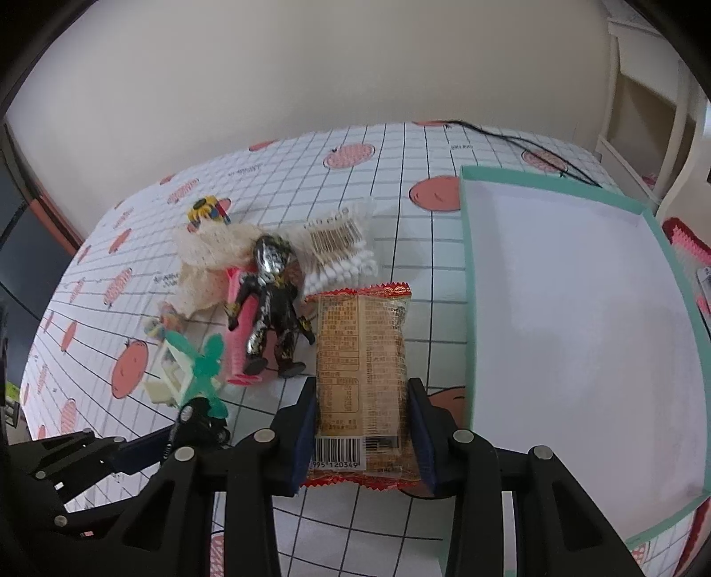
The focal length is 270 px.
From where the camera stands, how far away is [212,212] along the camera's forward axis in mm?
250

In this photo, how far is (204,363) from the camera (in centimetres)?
14.4

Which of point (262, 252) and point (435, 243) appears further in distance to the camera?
point (435, 243)

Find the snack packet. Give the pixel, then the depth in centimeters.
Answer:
(361,369), 10.9 centimeters

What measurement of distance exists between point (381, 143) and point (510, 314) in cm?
28.6

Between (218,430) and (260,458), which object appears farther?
(218,430)

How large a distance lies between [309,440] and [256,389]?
0.313 feet

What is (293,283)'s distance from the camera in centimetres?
17.3

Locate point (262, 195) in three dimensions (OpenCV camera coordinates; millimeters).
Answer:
(-119, -143, 297)

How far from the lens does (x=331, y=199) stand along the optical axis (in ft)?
0.857

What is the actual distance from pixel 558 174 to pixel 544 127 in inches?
8.83

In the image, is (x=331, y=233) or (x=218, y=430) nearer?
(x=218, y=430)

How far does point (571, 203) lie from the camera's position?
192 millimetres

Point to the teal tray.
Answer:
(469, 311)

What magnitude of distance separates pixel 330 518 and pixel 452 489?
0.095 meters

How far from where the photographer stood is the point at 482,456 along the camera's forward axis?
0.212 feet

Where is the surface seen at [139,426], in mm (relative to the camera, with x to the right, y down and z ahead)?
(-194, 100, 166)

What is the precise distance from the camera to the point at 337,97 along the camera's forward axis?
1.262 ft

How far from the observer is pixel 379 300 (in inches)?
5.02
